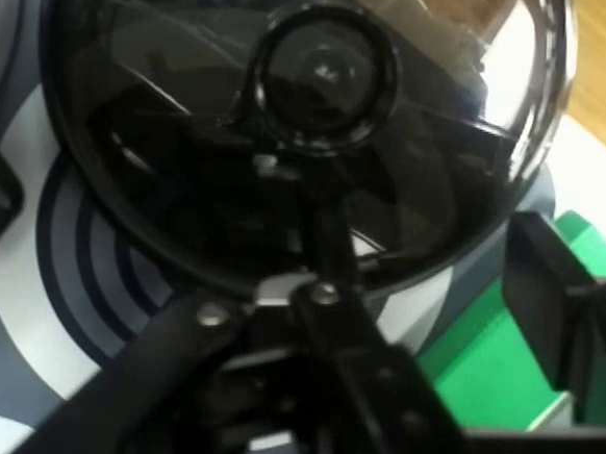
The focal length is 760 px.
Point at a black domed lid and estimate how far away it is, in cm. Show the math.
Location: (308, 39)
Edge pixels: (43, 42), (572, 42)
Span in the image = 572 - 43 = 529 px
Actual span: about 11.8 cm
Distance from the camera = focal length * actual span / span in the image = 760 * 11.8 / 529 = 17.0 cm
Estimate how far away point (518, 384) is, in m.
0.189
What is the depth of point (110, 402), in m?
0.099
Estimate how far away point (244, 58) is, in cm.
16.8
